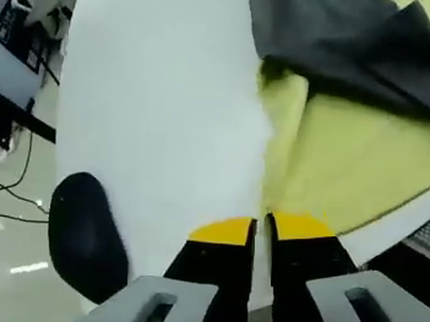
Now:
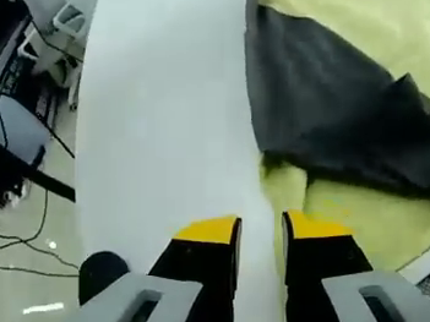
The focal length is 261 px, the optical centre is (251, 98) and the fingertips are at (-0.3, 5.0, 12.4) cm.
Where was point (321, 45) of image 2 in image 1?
out of view
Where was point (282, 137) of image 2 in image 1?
[285, 45]
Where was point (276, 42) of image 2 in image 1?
out of view
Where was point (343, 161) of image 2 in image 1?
[349, 73]
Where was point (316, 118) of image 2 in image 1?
[321, 32]
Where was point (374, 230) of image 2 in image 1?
[383, 151]
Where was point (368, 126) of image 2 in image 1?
[375, 43]
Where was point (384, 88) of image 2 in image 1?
[392, 15]
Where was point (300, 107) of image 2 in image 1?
[305, 21]
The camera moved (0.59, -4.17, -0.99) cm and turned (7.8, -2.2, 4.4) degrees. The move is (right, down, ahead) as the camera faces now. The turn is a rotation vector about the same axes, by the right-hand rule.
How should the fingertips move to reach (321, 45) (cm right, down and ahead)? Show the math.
Match in image 1: out of view, so can't triangulate
Estimated depth ≈ 23.5 cm
Right of the camera ≈ 6.6 cm
Down from the camera ≈ -4.9 cm
From the fingertips = (right, down, depth) - fingertips = (6.6, -4.9, 23.5) - (-0.3, 5.0, 12.4) = (6.9, -9.9, 11.1) cm
If I closed now, would that point be between the fingertips? no
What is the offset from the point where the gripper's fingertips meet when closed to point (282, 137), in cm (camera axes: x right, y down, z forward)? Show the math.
Match in image 1: (285, 45)
Lens distortion: small
Corrected for the turn = (285, 45) rotated by (-7.8, 2.2, -4.4) degrees = (292, 78)
Parallax in y = 78 - 137 = -59 px
Pixels from centre = 78 - 98 = -20 px
Depth = (focal length × move down - pixels from centre × move ahead) / parallax = (261 × (-4.17) - (-20) × (-0.99)) / (-59) = (-1088.37 - 19.8) / (-59) = -1108.17 / (-59) = 18.8 cm
Right of the camera = (x - centre x) × depth / focal length = (282 - 251) × 18.8 / 261 = 2.2 cm
Down from the camera = (y - centre y) × depth / focal length = (137 - 98) × 18.8 / 261 = 2.8 cm
From the fingertips = (right, down, depth) - fingertips = (2.2, 2.8, 18.8) - (-0.3, 5.0, 12.4) = (2.5, -2.2, 6.4) cm
If I closed now, would that point be between the fingertips? no
